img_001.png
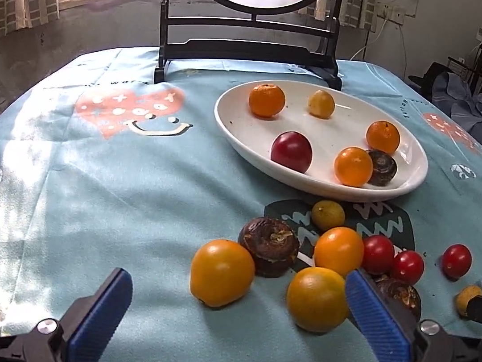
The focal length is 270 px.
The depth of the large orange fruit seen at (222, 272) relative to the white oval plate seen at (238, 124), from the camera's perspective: closer.
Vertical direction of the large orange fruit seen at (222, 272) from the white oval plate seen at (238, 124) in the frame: down
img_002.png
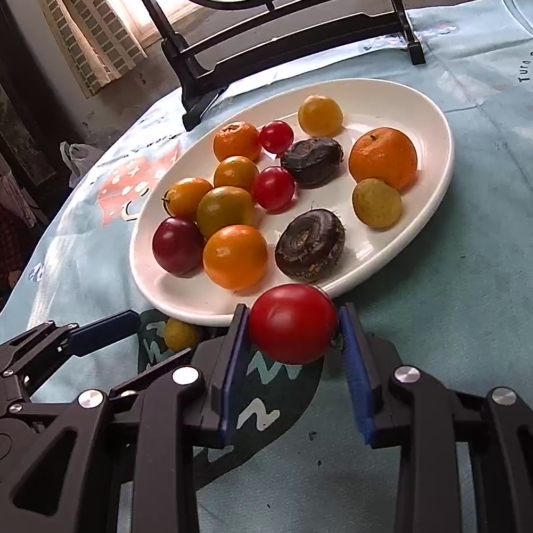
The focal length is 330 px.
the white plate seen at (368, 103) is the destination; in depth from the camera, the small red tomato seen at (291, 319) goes farther
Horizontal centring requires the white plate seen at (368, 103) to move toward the left.
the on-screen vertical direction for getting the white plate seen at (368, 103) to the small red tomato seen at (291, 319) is down
